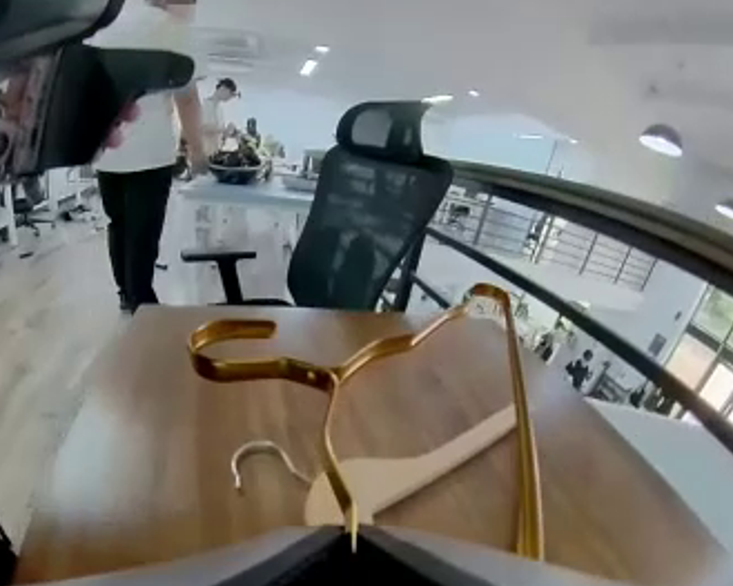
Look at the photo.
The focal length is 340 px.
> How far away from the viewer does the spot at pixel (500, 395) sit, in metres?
about 0.391 m
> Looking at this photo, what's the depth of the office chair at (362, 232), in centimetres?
about 99.5 cm
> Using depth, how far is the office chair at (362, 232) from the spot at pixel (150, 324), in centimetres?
about 70.0 cm
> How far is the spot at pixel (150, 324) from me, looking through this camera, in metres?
about 0.380 m
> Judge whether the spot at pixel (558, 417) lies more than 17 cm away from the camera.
yes
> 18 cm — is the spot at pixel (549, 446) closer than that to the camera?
no
